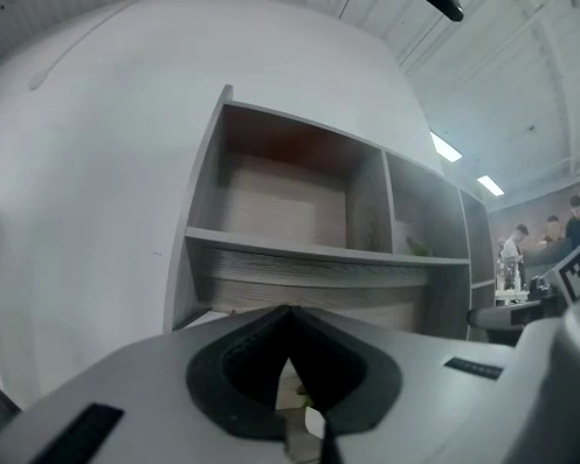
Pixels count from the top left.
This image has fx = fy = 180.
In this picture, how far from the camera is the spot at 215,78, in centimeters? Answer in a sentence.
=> From the viewpoint of this photo, the spot at 215,78 is 39.4 cm away.
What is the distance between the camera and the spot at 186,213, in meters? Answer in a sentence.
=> From the lens, the spot at 186,213 is about 0.187 m away.
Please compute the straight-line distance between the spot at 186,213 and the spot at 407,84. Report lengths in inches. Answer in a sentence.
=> In the real scene, the spot at 186,213 and the spot at 407,84 are separated by 52.9 in, point to point.
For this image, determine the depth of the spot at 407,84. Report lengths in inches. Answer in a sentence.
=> In this image, the depth of the spot at 407,84 is roughly 30.0 in.
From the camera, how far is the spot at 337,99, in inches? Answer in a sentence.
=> The spot at 337,99 appears at a camera distance of 20.0 in.
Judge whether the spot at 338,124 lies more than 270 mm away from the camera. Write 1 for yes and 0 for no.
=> 1
